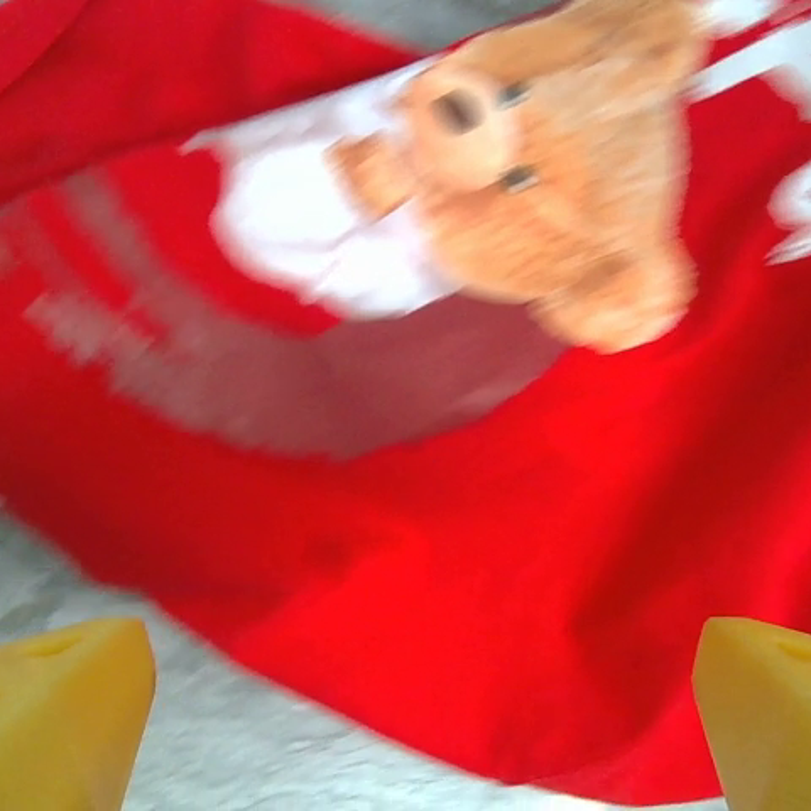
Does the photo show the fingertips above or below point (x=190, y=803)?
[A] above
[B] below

[A]

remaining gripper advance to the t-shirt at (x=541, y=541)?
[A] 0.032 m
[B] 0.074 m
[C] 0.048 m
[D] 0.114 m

[D]

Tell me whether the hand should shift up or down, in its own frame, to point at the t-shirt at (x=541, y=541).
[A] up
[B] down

[B]

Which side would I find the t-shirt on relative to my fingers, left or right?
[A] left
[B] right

[B]

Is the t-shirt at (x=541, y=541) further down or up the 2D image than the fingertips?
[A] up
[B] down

[A]

